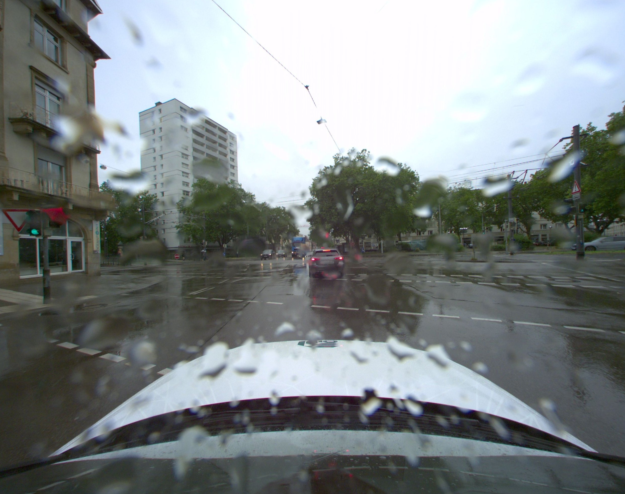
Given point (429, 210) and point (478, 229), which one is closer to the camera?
point (478, 229)

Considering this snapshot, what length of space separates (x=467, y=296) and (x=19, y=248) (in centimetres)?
1982

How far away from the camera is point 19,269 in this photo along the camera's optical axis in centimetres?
1220

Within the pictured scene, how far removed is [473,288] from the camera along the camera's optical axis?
775cm

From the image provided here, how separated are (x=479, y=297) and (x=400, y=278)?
3.91 metres

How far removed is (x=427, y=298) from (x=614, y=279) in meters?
7.66

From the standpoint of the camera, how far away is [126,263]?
32.5 meters

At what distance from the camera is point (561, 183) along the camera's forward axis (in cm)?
5276

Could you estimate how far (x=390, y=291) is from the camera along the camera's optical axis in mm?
8000

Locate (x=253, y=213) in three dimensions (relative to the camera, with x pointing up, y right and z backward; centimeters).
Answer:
(938, -1677, -6925)

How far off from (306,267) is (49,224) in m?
9.22

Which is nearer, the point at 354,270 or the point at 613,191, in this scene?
the point at 354,270

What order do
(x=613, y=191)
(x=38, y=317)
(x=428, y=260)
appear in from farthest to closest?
(x=613, y=191) → (x=428, y=260) → (x=38, y=317)

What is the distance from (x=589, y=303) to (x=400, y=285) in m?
4.54

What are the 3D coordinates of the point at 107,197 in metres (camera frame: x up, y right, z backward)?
(3.41, -14.29, -17.10)

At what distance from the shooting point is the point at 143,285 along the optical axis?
1239 cm

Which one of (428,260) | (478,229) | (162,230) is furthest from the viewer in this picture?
(162,230)

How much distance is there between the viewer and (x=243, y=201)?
219ft

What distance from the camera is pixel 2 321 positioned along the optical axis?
5.97 meters

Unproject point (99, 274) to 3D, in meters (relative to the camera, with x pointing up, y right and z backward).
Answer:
(-1.83, -14.59, -16.75)

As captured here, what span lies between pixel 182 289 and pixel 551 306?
33186 millimetres

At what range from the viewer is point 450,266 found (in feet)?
46.5
